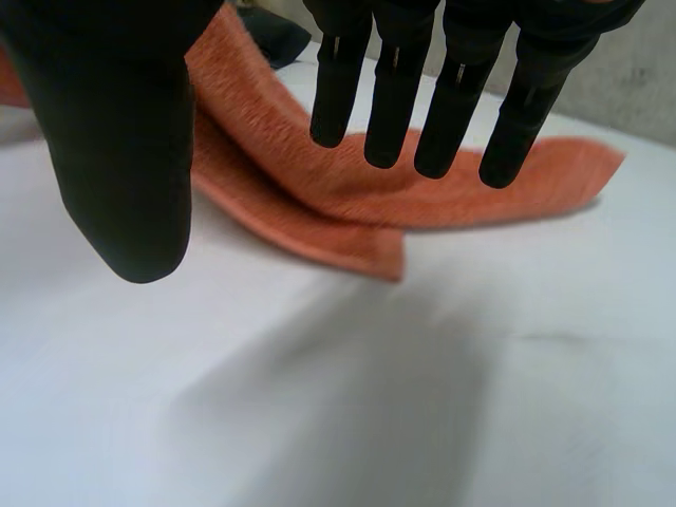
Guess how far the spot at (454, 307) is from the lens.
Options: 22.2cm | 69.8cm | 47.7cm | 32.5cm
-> 22.2cm
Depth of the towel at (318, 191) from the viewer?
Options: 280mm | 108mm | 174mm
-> 280mm
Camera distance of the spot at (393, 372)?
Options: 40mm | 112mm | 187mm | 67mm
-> 187mm
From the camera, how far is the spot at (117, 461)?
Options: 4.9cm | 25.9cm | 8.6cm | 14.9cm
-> 14.9cm
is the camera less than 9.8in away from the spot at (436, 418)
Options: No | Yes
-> Yes
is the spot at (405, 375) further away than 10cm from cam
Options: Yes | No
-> Yes
